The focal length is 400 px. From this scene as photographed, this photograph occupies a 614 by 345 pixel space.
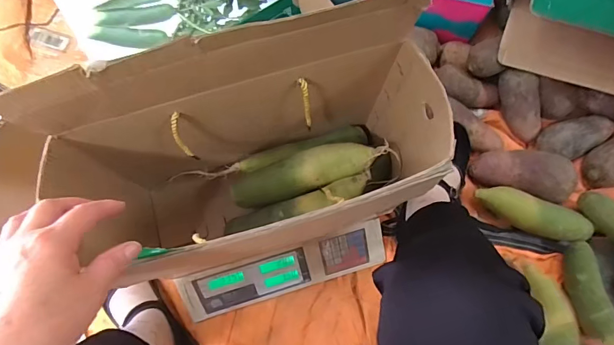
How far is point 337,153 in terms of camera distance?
1.698ft

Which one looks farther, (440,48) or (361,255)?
(440,48)

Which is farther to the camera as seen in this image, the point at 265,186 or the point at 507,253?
the point at 507,253

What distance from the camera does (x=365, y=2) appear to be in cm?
31.2

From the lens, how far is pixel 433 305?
0.943 ft

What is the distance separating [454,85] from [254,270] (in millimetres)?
493

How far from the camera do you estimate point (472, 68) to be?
71.3cm

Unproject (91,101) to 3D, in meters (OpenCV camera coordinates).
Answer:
(-0.176, -0.058, 0.325)

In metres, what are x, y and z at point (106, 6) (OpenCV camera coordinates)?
(-0.259, -0.215, 0.515)

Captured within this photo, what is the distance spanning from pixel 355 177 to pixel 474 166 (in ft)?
1.025

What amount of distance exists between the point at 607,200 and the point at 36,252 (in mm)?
759

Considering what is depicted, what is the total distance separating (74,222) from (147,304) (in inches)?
14.86

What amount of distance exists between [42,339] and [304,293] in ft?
1.573

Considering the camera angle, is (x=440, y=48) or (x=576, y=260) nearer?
(x=576, y=260)

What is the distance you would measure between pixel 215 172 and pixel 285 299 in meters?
0.252

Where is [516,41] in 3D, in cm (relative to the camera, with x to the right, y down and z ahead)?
(35.3, -22.1, 67.2)

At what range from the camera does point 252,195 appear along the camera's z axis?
1.739 ft

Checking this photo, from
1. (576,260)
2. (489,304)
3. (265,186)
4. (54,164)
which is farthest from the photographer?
(576,260)

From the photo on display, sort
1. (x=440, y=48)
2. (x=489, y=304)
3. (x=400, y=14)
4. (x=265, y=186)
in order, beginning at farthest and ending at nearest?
(x=440, y=48)
(x=265, y=186)
(x=400, y=14)
(x=489, y=304)

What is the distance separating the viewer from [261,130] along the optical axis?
0.535 meters

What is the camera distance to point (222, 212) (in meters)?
0.609

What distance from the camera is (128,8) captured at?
1.680 feet

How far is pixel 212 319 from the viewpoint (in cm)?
65.6
